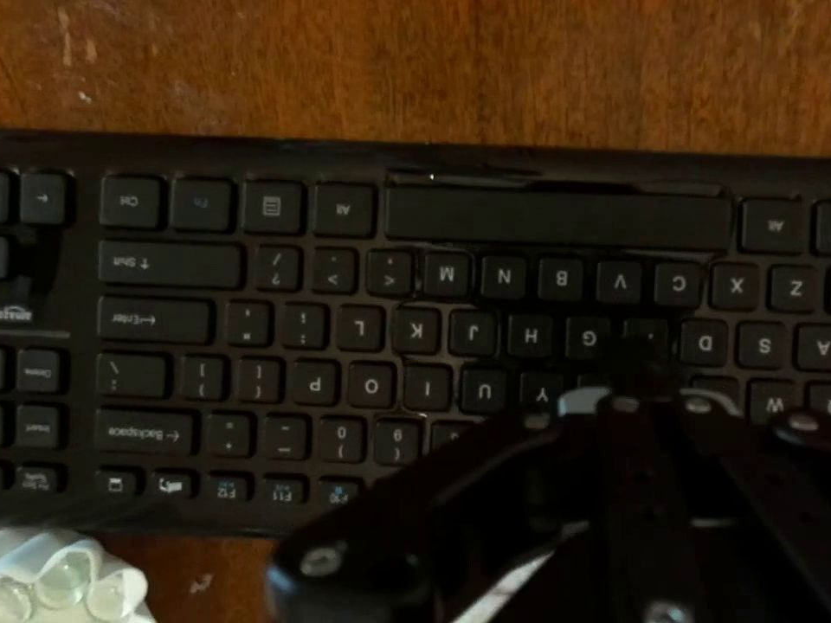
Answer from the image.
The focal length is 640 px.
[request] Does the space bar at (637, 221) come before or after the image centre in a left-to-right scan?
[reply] After.
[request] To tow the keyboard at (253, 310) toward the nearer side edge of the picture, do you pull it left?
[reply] Yes.
